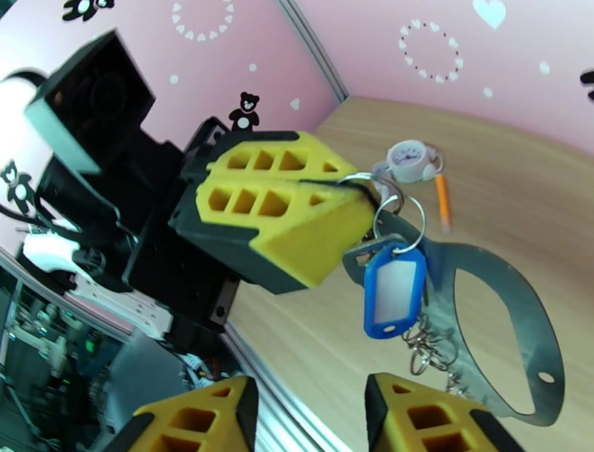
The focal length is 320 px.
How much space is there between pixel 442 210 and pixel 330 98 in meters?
0.63

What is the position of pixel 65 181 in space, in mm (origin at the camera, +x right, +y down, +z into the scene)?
(-144, -31, 138)

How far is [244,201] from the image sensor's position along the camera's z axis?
106mm

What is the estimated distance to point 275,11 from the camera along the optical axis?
2.419 ft

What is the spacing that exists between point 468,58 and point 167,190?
0.66 metres

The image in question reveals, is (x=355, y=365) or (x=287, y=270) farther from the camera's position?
(x=355, y=365)

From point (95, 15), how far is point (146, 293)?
2.613 feet

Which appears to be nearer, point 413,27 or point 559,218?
point 559,218

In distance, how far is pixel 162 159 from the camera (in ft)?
0.45

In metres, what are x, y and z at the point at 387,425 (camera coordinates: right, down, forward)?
(0.020, 0.047, 0.064)

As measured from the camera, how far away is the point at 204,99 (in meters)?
0.74

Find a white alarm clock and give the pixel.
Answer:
[408,159]

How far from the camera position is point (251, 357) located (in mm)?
558

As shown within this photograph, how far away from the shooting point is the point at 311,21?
0.77 m

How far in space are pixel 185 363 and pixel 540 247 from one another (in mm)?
738

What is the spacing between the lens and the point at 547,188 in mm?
434

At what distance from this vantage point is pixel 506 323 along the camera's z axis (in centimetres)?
36.9

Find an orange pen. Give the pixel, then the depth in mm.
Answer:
[443,201], 530 mm

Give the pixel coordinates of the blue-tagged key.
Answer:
[393,290]

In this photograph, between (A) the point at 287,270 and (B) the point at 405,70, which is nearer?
(A) the point at 287,270
